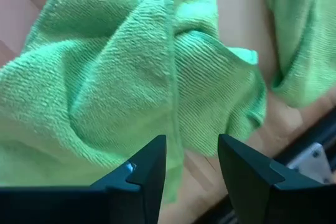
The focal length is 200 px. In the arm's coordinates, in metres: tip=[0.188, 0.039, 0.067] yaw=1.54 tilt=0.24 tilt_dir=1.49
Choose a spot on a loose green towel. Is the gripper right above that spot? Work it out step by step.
Loose green towel: at (104, 93)
Spot straight below the gripper: (179, 115)
Gap right in the image ≈ -0.049 m
Gap up in the image ≈ 0.022 m
Image right, in the arm's axes = (cos(yaw), sin(yaw)) = (cos(1.54), sin(1.54)) = (0.031, 1.000)
Image up, in the arm's axes = (-sin(yaw), cos(yaw)) = (-1.000, 0.031)
Move = gap right × image right + gap up × image up = -0.049 × (0.031, 1.000) + 0.022 × (-1.000, 0.031) = (-0.024, -0.048) m
Target = tip + move = (0.188, 0.039) + (-0.024, -0.048) = (0.164, -0.009) m
Distance to move = √((-0.024)² + (-0.048)²) = 0.054 m
Lined up (within 0.02 m)? 0.054 ≥ 0.02, so no
